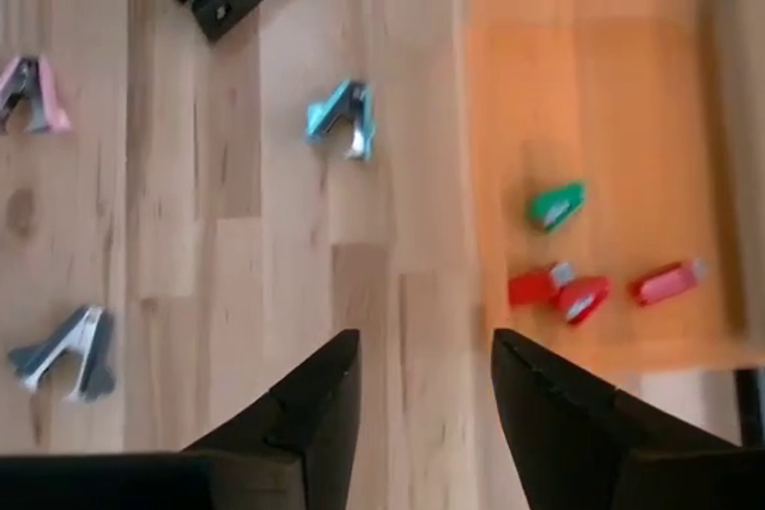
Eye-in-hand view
Q: For someone facing the lens head-on, which arm, left or right, would have to reach across their body to touch the orange tray at pixel [619, 103]?
A: right
Q: If the image centre were the origin and the x-axis pointed right, would the orange tray at pixel [619, 103]'s x value be positive or negative?
A: positive
